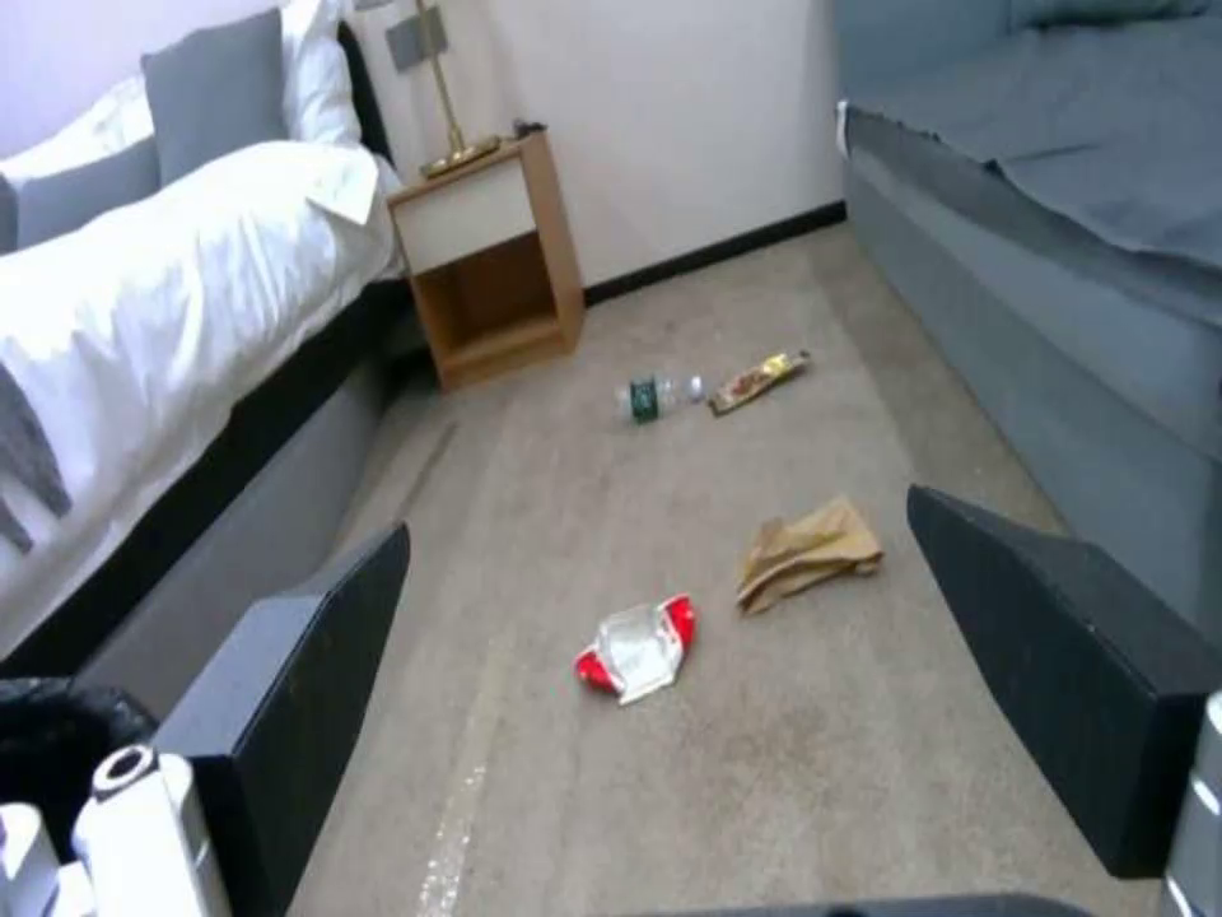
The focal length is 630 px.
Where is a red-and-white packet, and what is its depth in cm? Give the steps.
Pixel: (635, 648)
Edges: (576, 673), (693, 636)
Apparent span = √((693 - 576)² + (673 - 636)²) = 123 px
Actual span ≈ 15.5 cm
Distance from the camera = focal length × actual span / apparent span = 630 × 15.5 / 123 = 79.4 cm
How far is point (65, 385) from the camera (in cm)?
80.1
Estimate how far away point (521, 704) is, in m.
0.813
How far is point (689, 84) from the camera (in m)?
1.805
